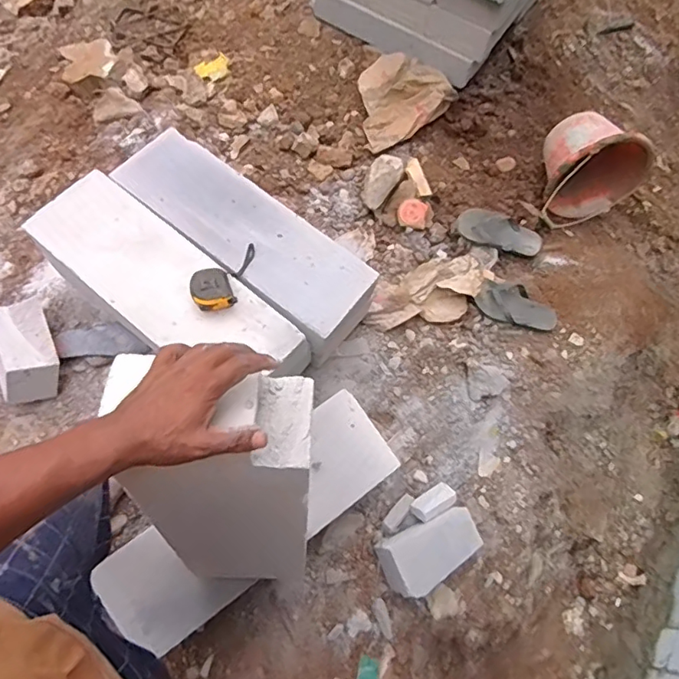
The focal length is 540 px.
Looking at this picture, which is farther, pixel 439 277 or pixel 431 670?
pixel 439 277

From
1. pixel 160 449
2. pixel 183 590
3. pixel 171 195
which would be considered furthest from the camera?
pixel 171 195

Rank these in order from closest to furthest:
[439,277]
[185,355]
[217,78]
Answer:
1. [185,355]
2. [439,277]
3. [217,78]

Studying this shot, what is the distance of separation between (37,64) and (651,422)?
8.106ft

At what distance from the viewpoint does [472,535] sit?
1.161 metres

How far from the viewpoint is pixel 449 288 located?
145.2 cm

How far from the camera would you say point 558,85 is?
1993mm

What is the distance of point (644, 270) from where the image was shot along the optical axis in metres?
1.815

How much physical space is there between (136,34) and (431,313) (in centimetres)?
144.7

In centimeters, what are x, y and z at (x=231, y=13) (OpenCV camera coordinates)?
(-39.9, -119.9, 197.2)

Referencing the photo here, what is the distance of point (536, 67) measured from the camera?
2.008 meters

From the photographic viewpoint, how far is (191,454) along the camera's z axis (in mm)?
454

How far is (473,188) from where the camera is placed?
5.598 feet

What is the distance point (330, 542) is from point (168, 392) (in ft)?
2.792

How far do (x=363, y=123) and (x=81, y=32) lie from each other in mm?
1142

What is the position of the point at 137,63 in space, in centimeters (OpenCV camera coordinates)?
(-68.0, -93.0, 180.5)

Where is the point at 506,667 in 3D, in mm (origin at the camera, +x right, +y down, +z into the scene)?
(450, 885, 1449)

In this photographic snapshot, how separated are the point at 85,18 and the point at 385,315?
168.6cm

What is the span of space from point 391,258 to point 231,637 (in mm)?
1027

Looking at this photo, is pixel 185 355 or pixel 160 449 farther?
pixel 185 355

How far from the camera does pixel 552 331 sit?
1564mm

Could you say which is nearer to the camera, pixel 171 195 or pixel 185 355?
pixel 185 355

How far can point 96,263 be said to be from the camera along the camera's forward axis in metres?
1.120
